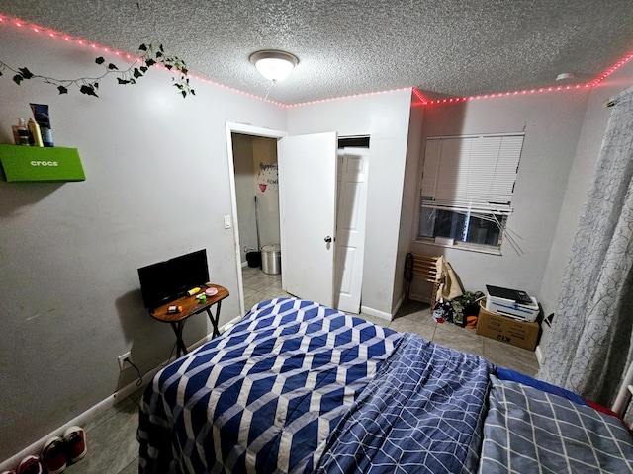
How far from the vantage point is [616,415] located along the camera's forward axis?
44.0 inches

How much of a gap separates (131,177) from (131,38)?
0.80 meters

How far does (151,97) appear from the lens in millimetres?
1724

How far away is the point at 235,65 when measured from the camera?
1753mm

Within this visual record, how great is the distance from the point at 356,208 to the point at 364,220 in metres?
0.17

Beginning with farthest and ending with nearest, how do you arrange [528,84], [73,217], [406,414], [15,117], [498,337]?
[498,337], [528,84], [73,217], [15,117], [406,414]

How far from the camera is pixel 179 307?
1772mm

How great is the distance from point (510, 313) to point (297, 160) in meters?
2.67

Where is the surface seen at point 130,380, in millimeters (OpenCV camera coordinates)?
(-1398, 1079, 1847)

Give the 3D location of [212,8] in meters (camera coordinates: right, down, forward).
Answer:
(-0.47, -1.03, 1.11)

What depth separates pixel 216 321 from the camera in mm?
2080

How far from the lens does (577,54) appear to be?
1.52 m

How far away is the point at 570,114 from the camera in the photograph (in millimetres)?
2160

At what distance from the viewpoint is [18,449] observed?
1.38 metres

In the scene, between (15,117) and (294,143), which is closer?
(15,117)

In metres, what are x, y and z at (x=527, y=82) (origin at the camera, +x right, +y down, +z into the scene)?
(1.74, -1.28, 2.03)

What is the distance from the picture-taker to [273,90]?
2.33 m

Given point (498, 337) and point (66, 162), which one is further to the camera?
point (498, 337)

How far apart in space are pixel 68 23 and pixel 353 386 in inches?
89.1

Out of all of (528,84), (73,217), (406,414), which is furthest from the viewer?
(528,84)

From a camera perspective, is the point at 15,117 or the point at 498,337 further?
the point at 498,337

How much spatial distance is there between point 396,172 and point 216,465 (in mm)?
2413

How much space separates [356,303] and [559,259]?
1.90 meters
